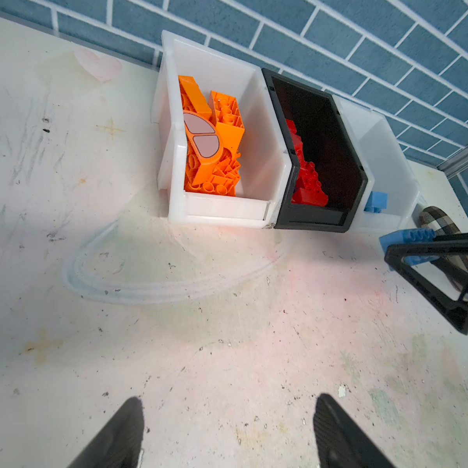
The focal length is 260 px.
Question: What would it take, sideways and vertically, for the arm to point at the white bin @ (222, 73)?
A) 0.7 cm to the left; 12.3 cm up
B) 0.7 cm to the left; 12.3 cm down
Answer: A

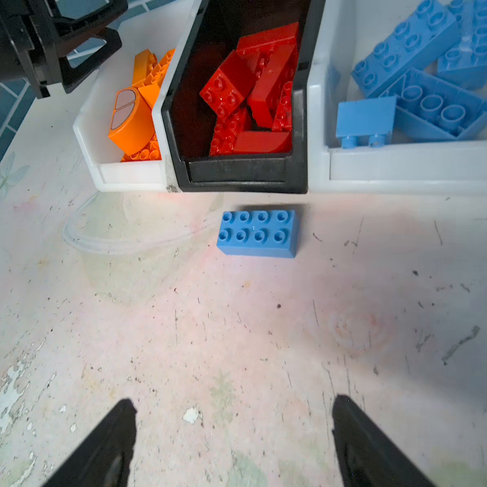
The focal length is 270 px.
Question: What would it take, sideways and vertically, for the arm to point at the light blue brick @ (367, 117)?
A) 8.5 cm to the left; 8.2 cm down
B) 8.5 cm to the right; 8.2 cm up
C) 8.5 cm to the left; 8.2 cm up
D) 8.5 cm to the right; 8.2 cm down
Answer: B

